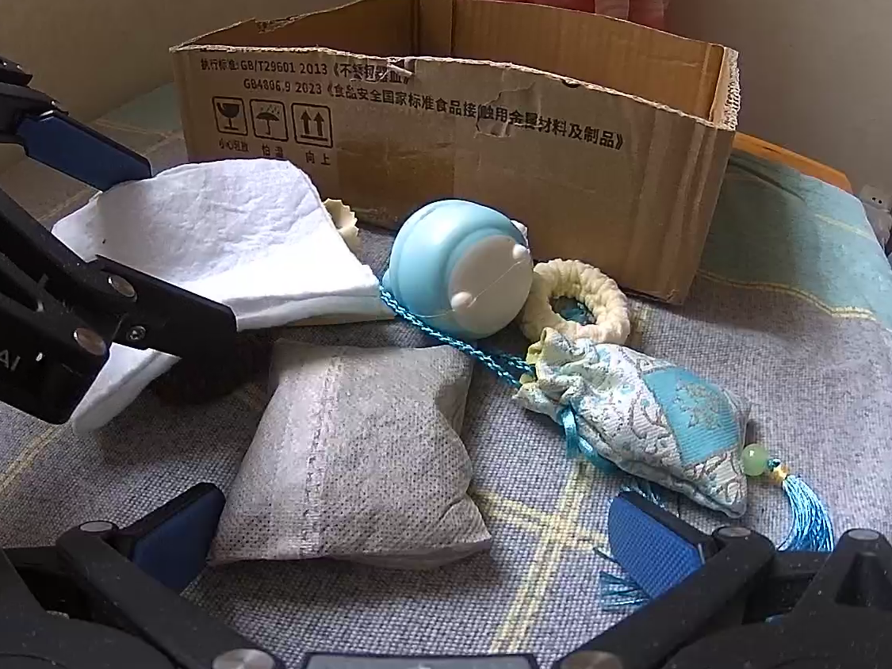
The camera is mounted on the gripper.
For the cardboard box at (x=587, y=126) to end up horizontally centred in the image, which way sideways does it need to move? left
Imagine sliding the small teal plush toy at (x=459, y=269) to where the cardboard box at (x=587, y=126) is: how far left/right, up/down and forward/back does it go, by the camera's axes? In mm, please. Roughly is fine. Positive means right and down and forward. 46, -54, 11
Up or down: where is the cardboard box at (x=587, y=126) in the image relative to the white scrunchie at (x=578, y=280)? up
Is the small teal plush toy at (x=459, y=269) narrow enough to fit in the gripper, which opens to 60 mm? Yes.
